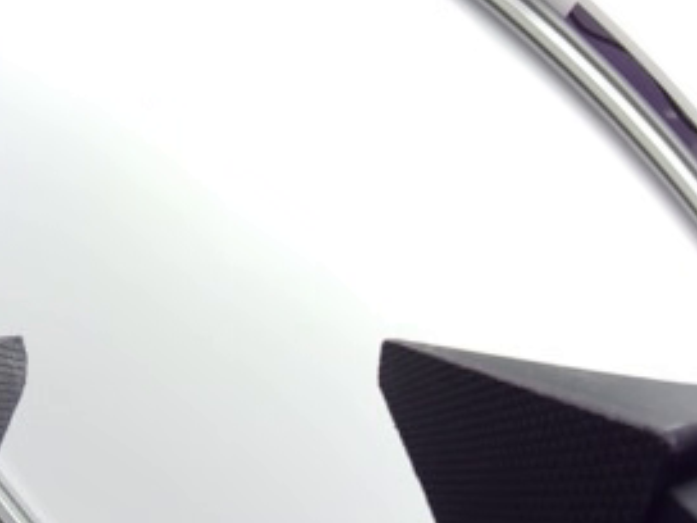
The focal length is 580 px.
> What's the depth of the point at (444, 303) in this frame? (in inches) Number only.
22.2
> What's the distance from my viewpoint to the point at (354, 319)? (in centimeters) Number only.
55.4
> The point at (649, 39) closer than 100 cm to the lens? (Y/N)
Y
